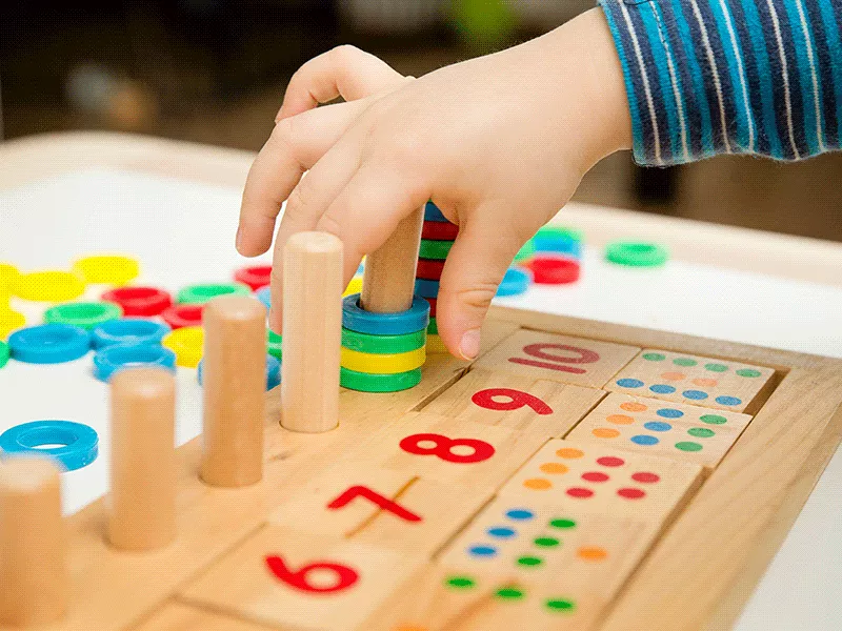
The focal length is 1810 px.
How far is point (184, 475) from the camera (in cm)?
49.0
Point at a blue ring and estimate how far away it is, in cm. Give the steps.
Position in the image: (384, 320)
Endpoints: (342, 317), (428, 319)
Apparent size = √((428 − 342)² + (319 − 317)²) = 86 px
Actual size ≈ 2.7 cm
Distance from the camera = focal length × actual size ÷ apparent size = 1810 × 2.7 ÷ 86 = 56.8 cm
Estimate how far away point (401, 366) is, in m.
0.557
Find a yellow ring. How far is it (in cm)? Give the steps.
Position in the image: (383, 361)
Endpoints: (341, 362), (425, 360)
Apparent size = √((425 − 341)² + (362 − 360)²) = 84 px
Actual size ≈ 2.6 cm
Distance from the camera = focal length × actual size ÷ apparent size = 1810 × 2.6 ÷ 84 = 56.0 cm
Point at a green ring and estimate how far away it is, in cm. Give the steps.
Position in the image: (379, 381)
Endpoints: (339, 381), (420, 381)
Apparent size = 420 − 339 = 81 px
Actual size ≈ 2.5 cm
Distance from the camera = focal length × actual size ÷ apparent size = 1810 × 2.5 ÷ 81 = 55.9 cm
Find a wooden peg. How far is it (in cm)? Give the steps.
Position in the image: (311, 331)
Endpoints: (308, 430), (313, 232)
Apparent size = √((313 − 308)² + (430 − 232)²) = 198 px
Actual size ≈ 5.6 cm
Distance from the camera = focal length × actual size ÷ apparent size = 1810 × 5.6 ÷ 198 = 51.2 cm
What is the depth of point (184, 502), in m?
0.477
